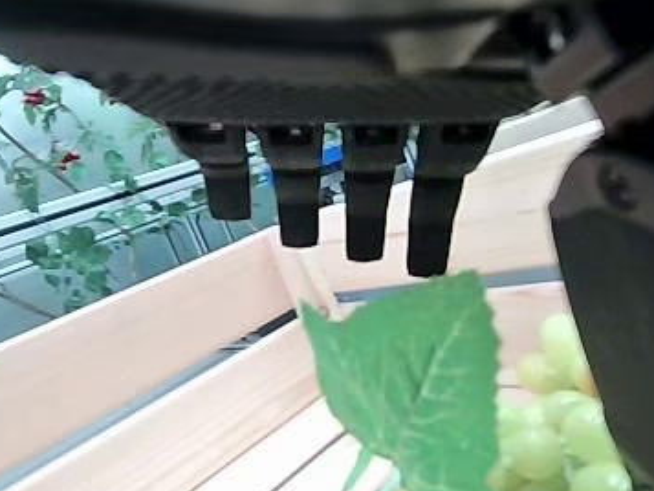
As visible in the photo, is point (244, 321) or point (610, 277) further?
point (244, 321)

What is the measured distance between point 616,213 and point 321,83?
37 mm

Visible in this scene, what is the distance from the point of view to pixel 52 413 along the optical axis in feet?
0.981

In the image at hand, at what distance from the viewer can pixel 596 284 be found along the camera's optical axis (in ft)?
0.233

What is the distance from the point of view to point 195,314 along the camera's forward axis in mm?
361

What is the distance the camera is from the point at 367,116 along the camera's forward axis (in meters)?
0.075

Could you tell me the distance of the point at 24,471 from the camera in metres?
0.284

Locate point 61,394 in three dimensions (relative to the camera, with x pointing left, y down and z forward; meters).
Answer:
(0.147, 0.083, 0.305)

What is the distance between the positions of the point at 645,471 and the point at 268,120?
0.073 meters

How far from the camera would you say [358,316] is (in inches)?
5.11

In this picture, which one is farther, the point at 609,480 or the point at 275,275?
the point at 275,275

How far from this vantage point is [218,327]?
36.8 cm

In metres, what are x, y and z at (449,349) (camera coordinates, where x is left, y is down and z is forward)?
(-0.029, 0.024, 0.130)

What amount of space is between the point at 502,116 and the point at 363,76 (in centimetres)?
2.2

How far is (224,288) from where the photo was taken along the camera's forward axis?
14.88 inches

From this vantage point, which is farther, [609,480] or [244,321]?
[244,321]

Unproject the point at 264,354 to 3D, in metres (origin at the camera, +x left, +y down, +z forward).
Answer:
(0.042, 0.074, 0.376)

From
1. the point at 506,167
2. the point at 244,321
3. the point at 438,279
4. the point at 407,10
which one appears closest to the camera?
the point at 407,10

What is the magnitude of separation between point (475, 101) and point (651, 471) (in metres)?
0.057

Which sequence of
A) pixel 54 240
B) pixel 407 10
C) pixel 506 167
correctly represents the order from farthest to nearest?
pixel 54 240
pixel 506 167
pixel 407 10

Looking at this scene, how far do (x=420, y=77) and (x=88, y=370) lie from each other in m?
0.305

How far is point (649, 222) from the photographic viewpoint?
0.062 meters

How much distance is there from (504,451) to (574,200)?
0.114 metres
